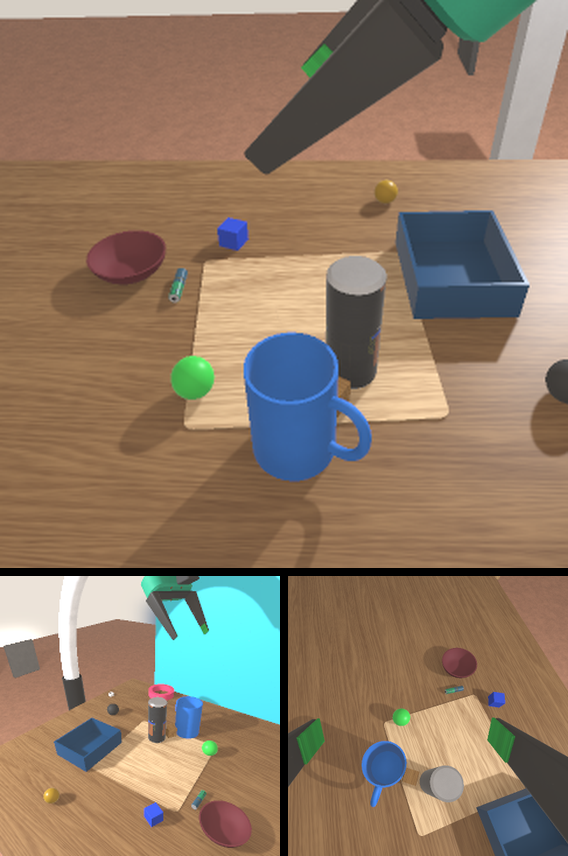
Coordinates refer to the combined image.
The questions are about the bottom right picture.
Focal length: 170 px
How far off is the cube at (x=496, y=699) from the can at (x=442, y=783)? No need to be exact. Reply in plain English. -> A straight line from the can at (x=442, y=783) to the cube at (x=496, y=699) would be 29 cm long.
Please compute the straight-line distance between the tray at (x=523, y=832) and the mug at (x=383, y=766). No need to be exact. Reply in plain English. -> Straight-line distance, the tray at (x=523, y=832) to the mug at (x=383, y=766): 32 cm.
From this vantage point, how far off is the block at (x=410, y=777)? No need to be exact. Reply in plain English. -> Relative to the camera, the block at (x=410, y=777) sits at a depth of 37 cm.
Give the depth of the battery at (x=453, y=690) relative to the camera. No need to be exact. Reply in plain English. -> By my estimate, the battery at (x=453, y=690) is 48 cm from the camera.
Between the ball at (x=401, y=717) and the bowl at (x=459, y=662), which is further from where the shot was taken? Reply in plain English. -> When the bowl at (x=459, y=662) and the ball at (x=401, y=717) are compared by camera distance, the farther is the bowl.
Can you tell me whether the cube at (x=496, y=699) or the can at (x=442, y=783) is closer to the camera? Reply in plain English. -> Of the cube at (x=496, y=699) and the can at (x=442, y=783), nearest the camera position is the can.
